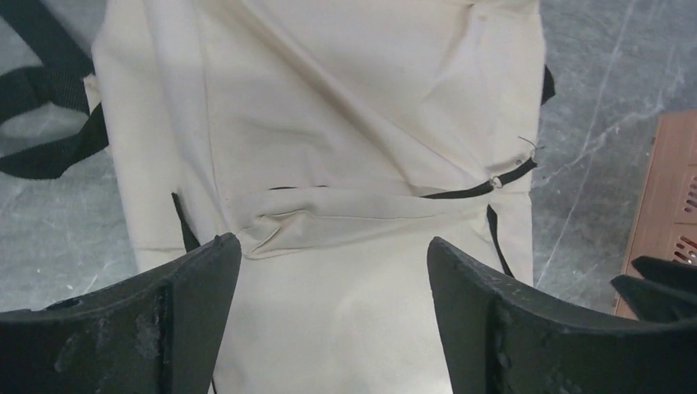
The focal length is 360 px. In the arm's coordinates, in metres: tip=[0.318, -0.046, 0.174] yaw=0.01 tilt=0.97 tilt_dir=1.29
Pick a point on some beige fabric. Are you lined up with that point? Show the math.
Beige fabric: at (359, 102)
Going straight down, the gripper lands at: (291, 230)
Gap right in the picture ≈ 0.041 m
Gap up in the picture ≈ 0.083 m
Picture right, in the arm's axes = (cos(yaw), sin(yaw)) = (cos(0.01), sin(0.01)) = (1.000, 0.010)
Picture up, in the arm's axes = (-sin(yaw), cos(yaw)) = (-0.010, 1.000)
Move = gap right × picture right + gap up × picture up = 0.041 × (1.000, 0.010) + 0.083 × (-0.010, 1.000) = (0.040, 0.083) m
New position = tip + move = (0.318, -0.046) + (0.040, 0.083) = (0.358, 0.037) m
Length of the move = √(0.040² + 0.083²) = 0.092 m
Lined up (within 0.02 m)? 0.092 ≥ 0.02, so no
